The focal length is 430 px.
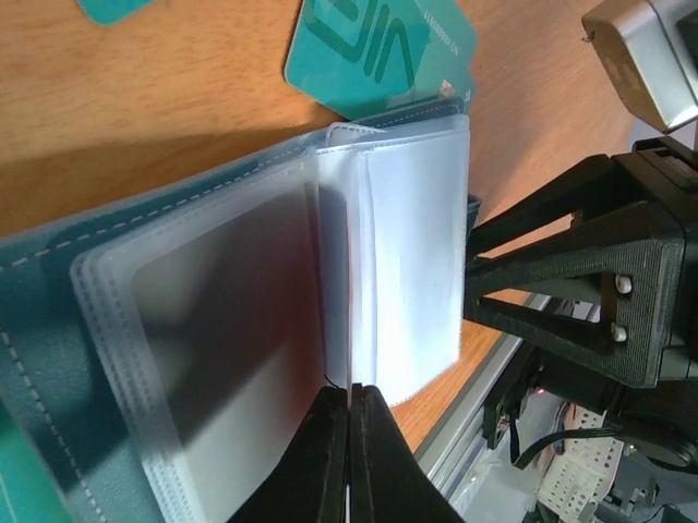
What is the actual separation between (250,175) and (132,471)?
2.89 inches

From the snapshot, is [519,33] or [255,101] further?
[519,33]

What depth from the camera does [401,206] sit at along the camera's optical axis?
12.9 cm

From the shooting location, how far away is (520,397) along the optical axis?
367 mm

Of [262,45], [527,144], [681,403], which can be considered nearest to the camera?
[262,45]

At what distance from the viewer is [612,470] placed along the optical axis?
647mm

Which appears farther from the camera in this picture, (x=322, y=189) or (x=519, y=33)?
(x=519, y=33)

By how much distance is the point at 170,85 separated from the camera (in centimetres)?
8.5

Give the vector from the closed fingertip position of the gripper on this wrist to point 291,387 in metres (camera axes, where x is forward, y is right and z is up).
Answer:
(0.034, -0.017, -0.005)

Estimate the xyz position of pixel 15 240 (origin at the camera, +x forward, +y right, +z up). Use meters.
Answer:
(0.072, -0.056, 0.003)

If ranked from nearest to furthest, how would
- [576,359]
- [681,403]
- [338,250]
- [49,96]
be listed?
[49,96]
[338,250]
[576,359]
[681,403]

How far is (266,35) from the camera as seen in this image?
3.83 inches

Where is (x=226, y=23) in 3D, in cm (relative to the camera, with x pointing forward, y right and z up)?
(8.9, -2.5, 5.0)

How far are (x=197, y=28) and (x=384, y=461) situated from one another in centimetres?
8.7

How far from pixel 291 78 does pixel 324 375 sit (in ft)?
0.296

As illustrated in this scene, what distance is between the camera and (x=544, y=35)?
8.56 inches

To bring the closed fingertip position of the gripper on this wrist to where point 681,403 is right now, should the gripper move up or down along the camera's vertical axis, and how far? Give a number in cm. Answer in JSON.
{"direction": "down", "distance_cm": 7.0}

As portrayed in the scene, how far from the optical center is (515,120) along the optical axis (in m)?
0.221

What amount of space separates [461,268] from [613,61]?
85mm

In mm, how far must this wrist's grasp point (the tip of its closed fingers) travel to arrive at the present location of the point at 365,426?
22

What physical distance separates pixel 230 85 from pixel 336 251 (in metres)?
0.051

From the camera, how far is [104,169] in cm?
8.0

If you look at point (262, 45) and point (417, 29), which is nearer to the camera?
point (262, 45)

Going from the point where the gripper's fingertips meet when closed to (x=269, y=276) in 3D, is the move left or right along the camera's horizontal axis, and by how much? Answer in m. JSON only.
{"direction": "left", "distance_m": 0.020}

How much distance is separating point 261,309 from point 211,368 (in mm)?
19

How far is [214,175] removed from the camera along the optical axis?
95 mm

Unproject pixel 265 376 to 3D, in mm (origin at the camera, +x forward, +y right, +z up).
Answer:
(120, -22, -33)
